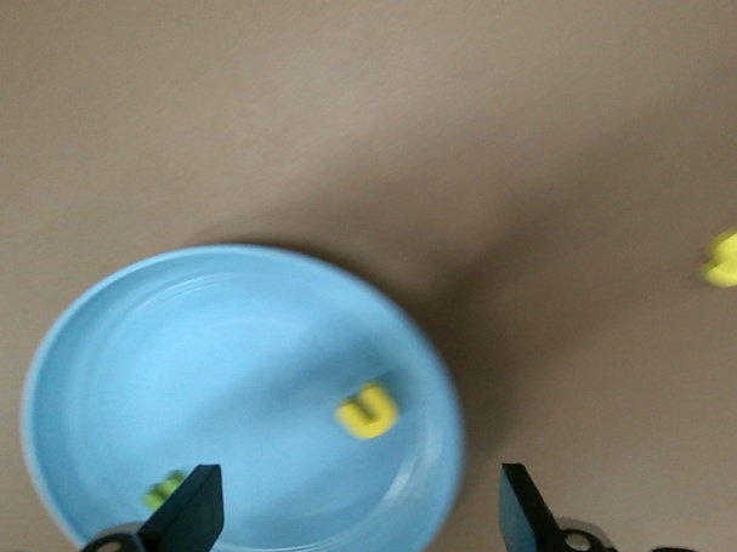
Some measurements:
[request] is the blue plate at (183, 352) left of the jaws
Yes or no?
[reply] Yes.
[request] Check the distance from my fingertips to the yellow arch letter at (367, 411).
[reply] 6.4 cm.
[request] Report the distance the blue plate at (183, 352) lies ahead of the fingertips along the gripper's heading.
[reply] 6.4 cm.
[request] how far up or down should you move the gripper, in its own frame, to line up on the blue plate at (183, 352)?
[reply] Up by 3.0 cm.
